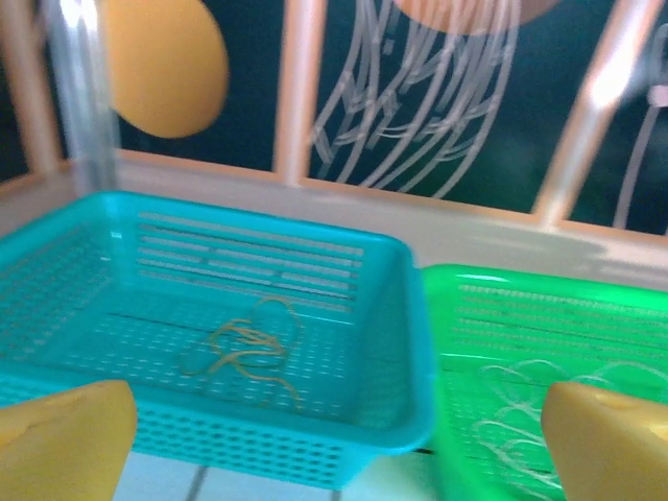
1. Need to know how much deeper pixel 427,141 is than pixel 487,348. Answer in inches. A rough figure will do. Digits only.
3
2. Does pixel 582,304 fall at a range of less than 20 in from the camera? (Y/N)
Y
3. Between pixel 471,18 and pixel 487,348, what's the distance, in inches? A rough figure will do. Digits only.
14
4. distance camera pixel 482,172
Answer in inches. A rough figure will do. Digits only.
21
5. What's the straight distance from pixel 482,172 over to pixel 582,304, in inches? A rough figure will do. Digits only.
8
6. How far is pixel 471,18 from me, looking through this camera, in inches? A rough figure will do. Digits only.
18
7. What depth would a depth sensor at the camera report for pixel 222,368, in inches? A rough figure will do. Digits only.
15
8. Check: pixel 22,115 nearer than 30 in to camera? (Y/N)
Y
